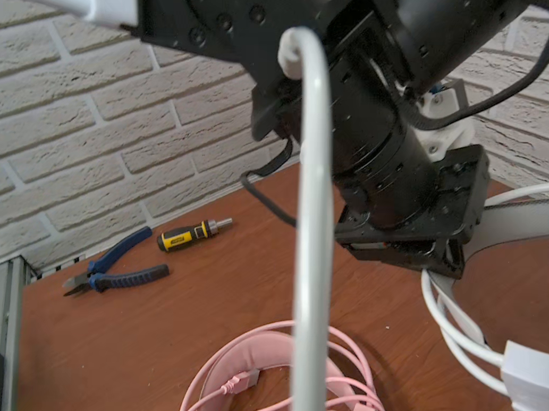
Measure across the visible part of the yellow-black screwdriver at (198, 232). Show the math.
Actual size ≈ 11.6 cm
Edge pixels: (158, 244), (232, 223)
Apparent size = sqrt((232 - 158)^2 + (244 - 223)^2) = 77 px
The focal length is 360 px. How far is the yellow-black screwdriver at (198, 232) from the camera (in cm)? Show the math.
Depth = focal length * actual size / apparent size = 360 * 11.6 / 77 = 54.2 cm
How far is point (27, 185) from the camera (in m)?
0.566
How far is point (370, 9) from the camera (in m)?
0.164
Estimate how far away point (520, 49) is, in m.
0.508
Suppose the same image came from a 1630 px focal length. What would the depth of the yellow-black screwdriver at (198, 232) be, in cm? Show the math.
Depth = focal length * actual size / apparent size = 1630 * 11.6 / 77 = 245.6 cm
